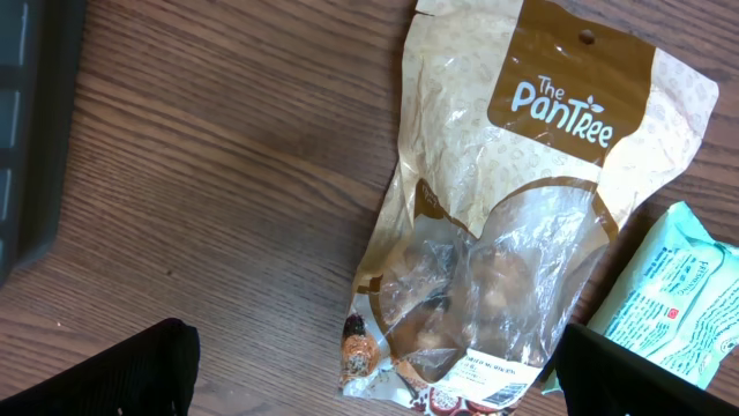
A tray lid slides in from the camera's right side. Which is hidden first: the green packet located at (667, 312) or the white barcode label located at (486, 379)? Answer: The green packet.
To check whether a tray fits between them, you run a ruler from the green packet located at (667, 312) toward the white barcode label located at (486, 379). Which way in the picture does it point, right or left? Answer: Left.
